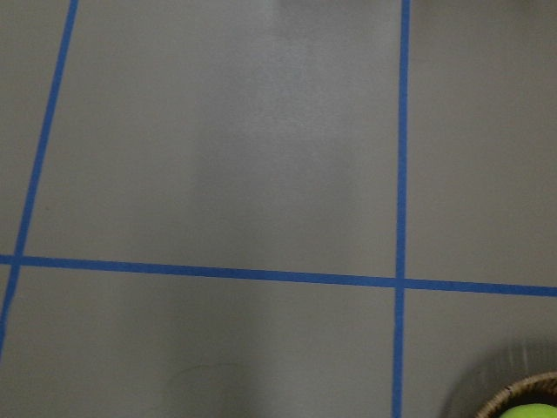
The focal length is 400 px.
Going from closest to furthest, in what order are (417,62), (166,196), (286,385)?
(286,385), (166,196), (417,62)

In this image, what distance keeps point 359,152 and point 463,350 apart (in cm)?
23.1

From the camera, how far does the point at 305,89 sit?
457mm

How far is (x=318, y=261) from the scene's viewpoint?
0.421 m

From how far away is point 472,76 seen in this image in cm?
46.4

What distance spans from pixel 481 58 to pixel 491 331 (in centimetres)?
30.7

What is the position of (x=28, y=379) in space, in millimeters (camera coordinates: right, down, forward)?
(-247, 169, 393)

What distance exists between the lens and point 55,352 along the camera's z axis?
39.8 cm

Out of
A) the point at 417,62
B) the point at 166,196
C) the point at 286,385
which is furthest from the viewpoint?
the point at 417,62

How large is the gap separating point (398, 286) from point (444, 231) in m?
0.078

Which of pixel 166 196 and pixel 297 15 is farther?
pixel 297 15

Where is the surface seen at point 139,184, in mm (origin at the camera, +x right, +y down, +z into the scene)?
(-150, -25, 432)

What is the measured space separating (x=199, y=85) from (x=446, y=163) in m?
0.290

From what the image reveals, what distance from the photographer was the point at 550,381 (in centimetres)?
36.9

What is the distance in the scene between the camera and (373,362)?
1.324 feet

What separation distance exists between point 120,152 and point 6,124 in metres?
0.132

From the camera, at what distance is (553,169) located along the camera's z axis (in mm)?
446

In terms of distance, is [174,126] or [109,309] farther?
[174,126]

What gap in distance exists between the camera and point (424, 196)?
43.7 cm

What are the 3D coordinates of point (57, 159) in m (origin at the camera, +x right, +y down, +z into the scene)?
(-0.240, -0.052, 0.435)

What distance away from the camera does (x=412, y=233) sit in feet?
1.406

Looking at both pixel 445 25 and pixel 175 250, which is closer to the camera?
pixel 175 250

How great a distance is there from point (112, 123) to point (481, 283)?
0.433 meters
